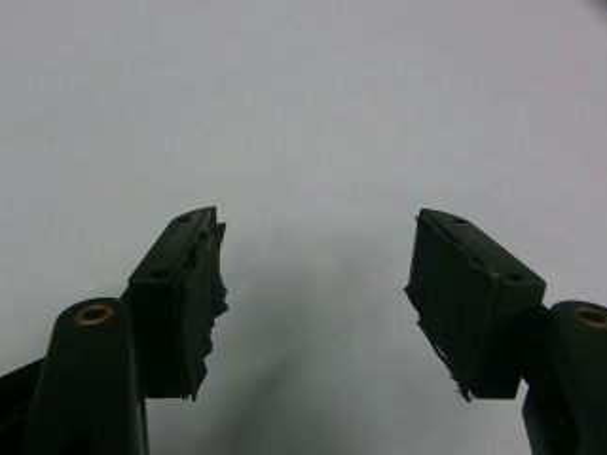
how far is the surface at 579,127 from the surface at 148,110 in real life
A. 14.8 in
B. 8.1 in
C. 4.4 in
B

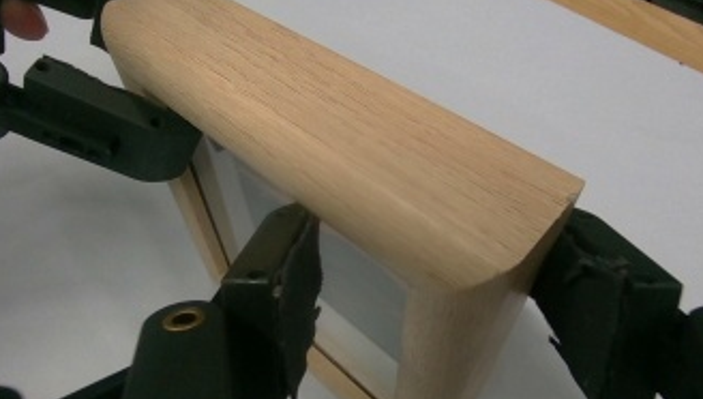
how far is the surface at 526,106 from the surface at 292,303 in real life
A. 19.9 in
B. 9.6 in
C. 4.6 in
B

